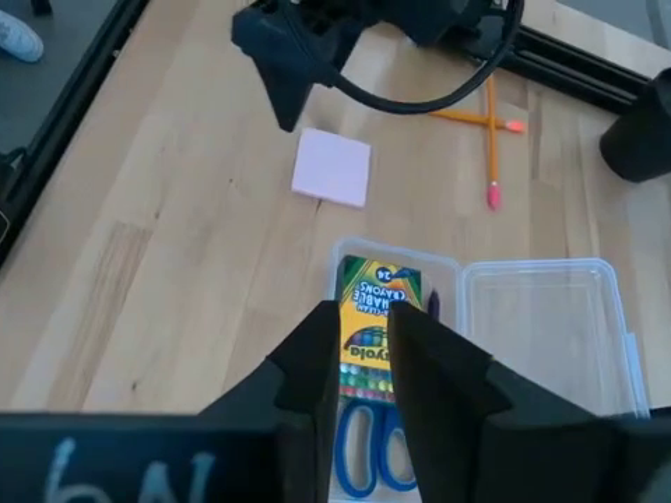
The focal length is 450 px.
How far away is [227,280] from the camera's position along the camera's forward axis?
39.2cm

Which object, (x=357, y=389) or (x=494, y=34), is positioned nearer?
(x=357, y=389)

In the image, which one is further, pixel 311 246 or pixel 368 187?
pixel 368 187

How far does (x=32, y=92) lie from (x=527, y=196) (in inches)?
54.24

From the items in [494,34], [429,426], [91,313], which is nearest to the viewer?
[429,426]

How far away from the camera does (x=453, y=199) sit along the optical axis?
506 millimetres

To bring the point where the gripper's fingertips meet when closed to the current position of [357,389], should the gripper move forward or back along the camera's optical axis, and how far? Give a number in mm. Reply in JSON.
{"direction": "forward", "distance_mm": 241}

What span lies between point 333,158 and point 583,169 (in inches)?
13.51

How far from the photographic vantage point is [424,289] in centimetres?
44.6

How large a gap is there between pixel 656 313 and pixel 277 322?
1.465ft

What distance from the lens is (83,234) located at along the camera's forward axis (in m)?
0.369

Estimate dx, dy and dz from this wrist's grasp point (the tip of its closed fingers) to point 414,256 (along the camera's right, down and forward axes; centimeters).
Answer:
(7.3, -1.3, 35.2)

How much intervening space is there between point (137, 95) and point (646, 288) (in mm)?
607

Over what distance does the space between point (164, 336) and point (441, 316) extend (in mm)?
255

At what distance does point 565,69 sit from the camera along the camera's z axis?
63.3 cm

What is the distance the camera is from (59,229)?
364 mm

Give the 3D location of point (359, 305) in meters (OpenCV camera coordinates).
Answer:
(0.020, 0.045, 0.380)

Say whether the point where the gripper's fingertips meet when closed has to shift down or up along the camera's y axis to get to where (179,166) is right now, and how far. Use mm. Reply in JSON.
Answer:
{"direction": "up", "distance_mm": 97}

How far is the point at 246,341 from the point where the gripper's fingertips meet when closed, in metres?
0.286

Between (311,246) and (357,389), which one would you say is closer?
(357,389)

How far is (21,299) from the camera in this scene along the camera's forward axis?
13.27 inches

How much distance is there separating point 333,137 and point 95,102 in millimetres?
235

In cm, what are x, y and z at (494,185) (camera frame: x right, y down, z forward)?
(18.0, -7.6, 52.1)

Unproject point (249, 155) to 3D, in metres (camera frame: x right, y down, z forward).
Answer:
(-0.086, -0.095, 0.445)

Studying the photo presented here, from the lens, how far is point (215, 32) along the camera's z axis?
19.32 inches

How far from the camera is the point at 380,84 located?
537 millimetres

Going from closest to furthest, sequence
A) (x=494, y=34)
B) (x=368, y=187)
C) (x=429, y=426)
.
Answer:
(x=429, y=426) < (x=368, y=187) < (x=494, y=34)
